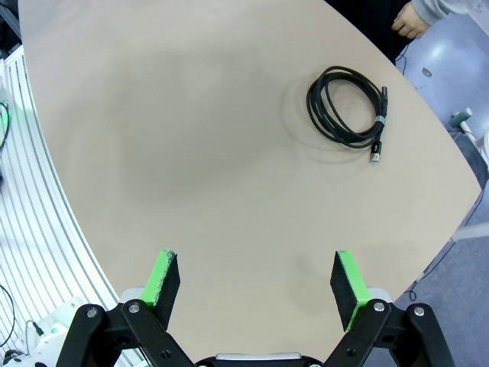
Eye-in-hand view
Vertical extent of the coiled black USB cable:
2 centimetres
